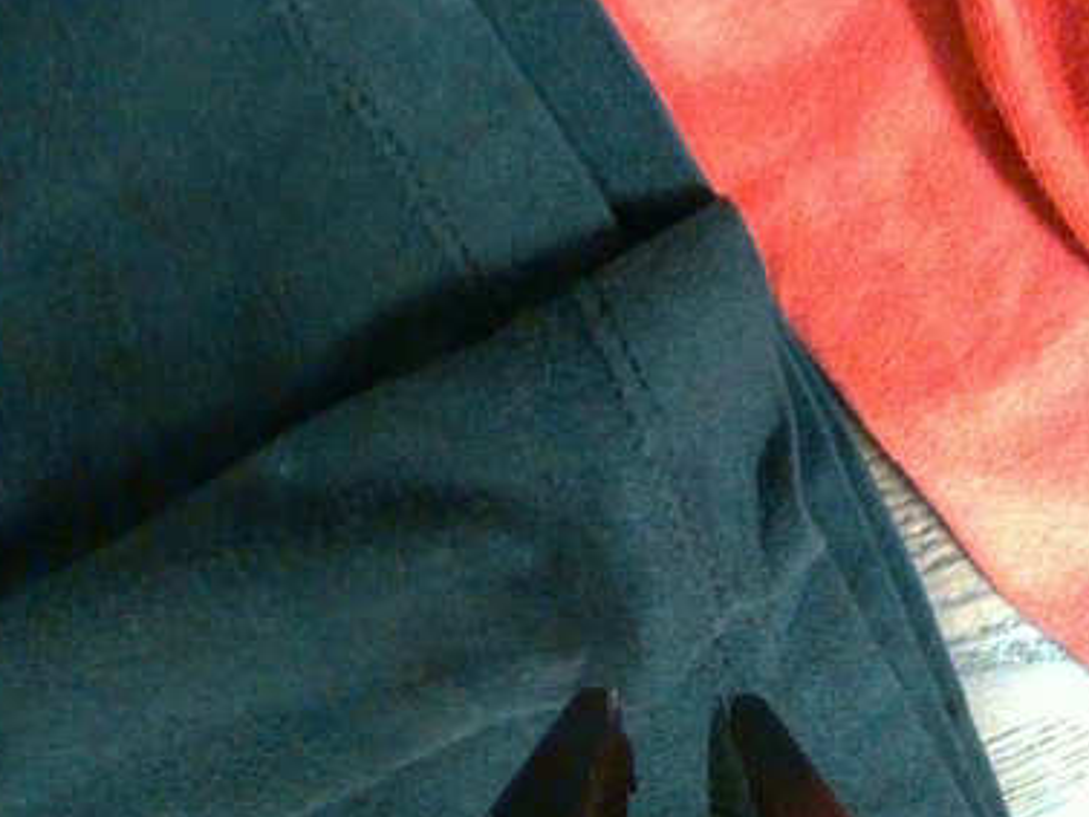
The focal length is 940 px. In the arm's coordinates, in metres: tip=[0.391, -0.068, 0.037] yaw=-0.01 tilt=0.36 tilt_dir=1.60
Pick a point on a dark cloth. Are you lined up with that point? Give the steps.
Dark cloth: pixel (304, 443)
Going straight down, the gripper lands at: (667, 652)
Gap right in the image ≈ -0.046 m
Gap up in the image ≈ 0.027 m
Image right, in the arm's axes = (cos(yaw), sin(yaw)) = (cos(-0.01), sin(-0.01)) = (1.000, -0.010)
Image up, in the arm's axes = (-sin(yaw), cos(yaw)) = (0.010, 1.000)
Move = gap right × image right + gap up × image up = -0.046 × (1.000, -0.010) + 0.027 × (0.010, 1.000) = (-0.046, 0.027) m
Target = tip + move = (0.391, -0.068) + (-0.046, 0.027) = (0.345, -0.041) m
Distance to move = √((-0.046)² + 0.027²) = 0.053 m
Lined up (within 0.02 m)? 0.053 ≥ 0.02, so no
